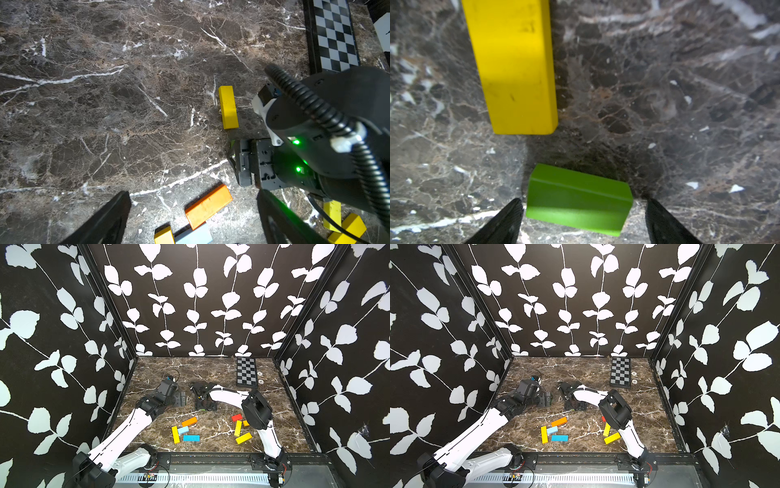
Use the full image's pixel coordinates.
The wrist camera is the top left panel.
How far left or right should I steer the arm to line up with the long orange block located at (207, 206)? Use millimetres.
30 millimetres to the right
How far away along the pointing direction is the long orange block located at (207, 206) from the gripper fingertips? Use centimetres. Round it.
9 centimetres
